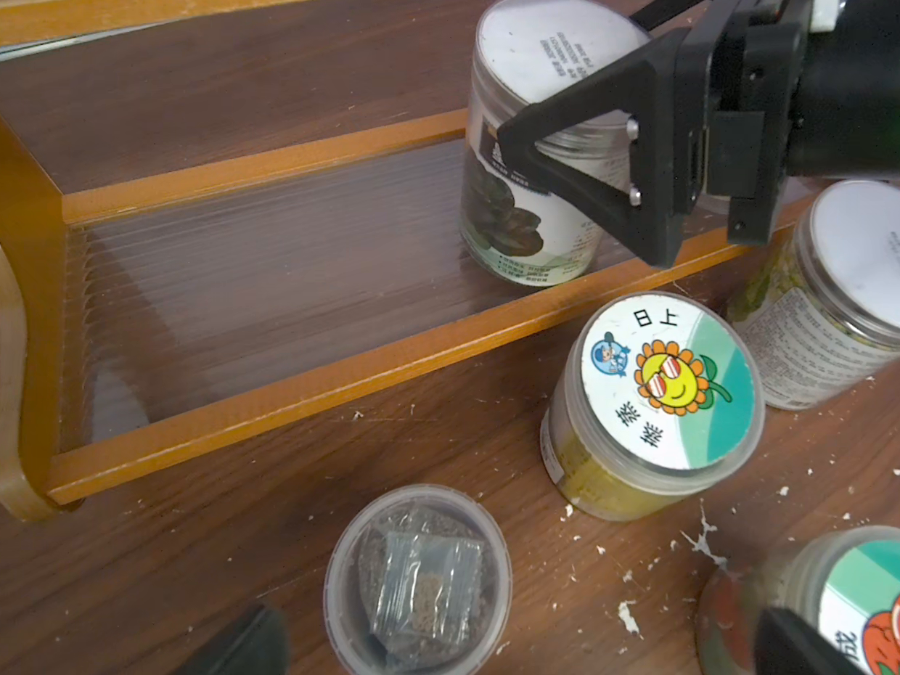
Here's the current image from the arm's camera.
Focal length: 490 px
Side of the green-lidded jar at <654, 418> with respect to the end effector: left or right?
right
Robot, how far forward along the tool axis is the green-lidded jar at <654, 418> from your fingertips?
10.2 centimeters
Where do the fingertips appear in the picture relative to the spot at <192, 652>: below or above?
above
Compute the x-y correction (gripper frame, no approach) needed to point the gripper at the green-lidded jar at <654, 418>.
right by 5.8 centimeters, down by 3.0 centimeters
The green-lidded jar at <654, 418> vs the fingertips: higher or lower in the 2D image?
higher
